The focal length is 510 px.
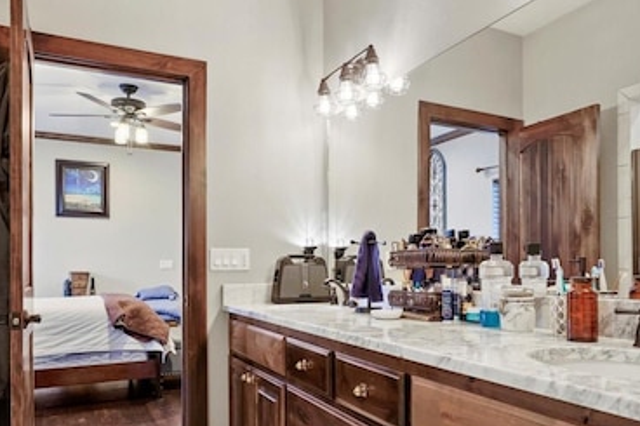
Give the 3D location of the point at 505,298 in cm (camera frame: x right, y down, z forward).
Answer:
(60, 28, 160)

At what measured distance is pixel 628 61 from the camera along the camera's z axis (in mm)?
1447

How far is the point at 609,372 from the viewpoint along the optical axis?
1.10 metres

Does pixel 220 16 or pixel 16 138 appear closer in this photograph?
pixel 16 138

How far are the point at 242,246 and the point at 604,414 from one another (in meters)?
2.20

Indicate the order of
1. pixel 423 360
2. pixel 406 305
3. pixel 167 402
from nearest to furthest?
pixel 423 360 < pixel 406 305 < pixel 167 402

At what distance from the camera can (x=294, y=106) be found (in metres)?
3.03

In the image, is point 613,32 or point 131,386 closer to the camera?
point 613,32

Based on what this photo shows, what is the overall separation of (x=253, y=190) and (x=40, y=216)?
4572 mm

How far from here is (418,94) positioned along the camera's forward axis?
2.32 m

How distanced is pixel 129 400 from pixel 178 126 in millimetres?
2808

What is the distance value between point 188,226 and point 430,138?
4.27ft

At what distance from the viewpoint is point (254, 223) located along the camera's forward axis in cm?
284

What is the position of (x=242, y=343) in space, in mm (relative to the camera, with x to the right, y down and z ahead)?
(-373, 639, 2445)

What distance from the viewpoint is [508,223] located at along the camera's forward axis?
1828 millimetres

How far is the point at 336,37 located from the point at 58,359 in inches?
122

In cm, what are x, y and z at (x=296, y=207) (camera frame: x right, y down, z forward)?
(-13, -2, 295)

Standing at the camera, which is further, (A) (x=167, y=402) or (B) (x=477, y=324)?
(A) (x=167, y=402)

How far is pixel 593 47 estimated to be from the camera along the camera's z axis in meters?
1.55

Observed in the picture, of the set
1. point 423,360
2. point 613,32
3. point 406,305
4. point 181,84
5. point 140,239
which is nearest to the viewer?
point 423,360

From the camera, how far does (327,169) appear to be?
119 inches

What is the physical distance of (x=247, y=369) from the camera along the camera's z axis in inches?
92.6

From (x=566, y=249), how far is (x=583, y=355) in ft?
1.55
